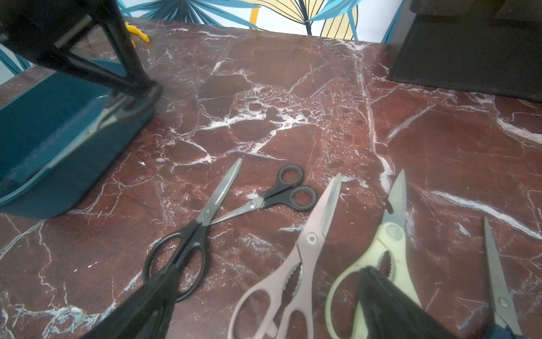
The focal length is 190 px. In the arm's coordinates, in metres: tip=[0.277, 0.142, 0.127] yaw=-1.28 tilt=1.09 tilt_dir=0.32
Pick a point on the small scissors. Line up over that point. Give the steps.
Small scissors: at (279, 194)
Spot straight below the gripper: (273, 295)
Gap right in the image ~ 0.010 m
Gap up in the image ~ 0.098 m
Image right, in the arm's axes = (cos(yaw), sin(yaw)) = (cos(-1.28), sin(-1.28)) = (0.287, -0.958)
Image up, in the arm's axes = (-sin(yaw), cos(yaw)) = (0.958, 0.287)
Move = gap right * image right + gap up * image up = 0.010 * (0.287, -0.958) + 0.098 * (0.958, 0.287) = (0.097, 0.019) m
Target = tip + move = (0.277, 0.142) + (0.097, 0.019) = (0.374, 0.161) m
Length of the move = sqrt(0.097**2 + 0.019**2) = 0.099 m
Already lined up (within 0.02 m)? 0.099 >= 0.02, so no
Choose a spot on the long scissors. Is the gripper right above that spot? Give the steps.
Long scissors: at (303, 254)
Spot straight below the gripper: (273, 295)
Gap right in the image ~ 0.033 m
Gap up in the image ~ 0.033 m
Image right, in the arm's axes = (cos(yaw), sin(yaw)) = (cos(-1.28), sin(-1.28)) = (0.287, -0.958)
Image up, in the arm's axes = (-sin(yaw), cos(yaw)) = (0.958, 0.287)
Move = gap right * image right + gap up * image up = 0.033 * (0.287, -0.958) + 0.033 * (0.958, 0.287) = (0.041, -0.022) m
Target = tip + move = (0.277, 0.142) + (0.041, -0.022) = (0.318, 0.120) m
Length of the move = sqrt(0.041**2 + (-0.022)**2) = 0.047 m
Lined up (within 0.02 m)? 0.047 >= 0.02, so no
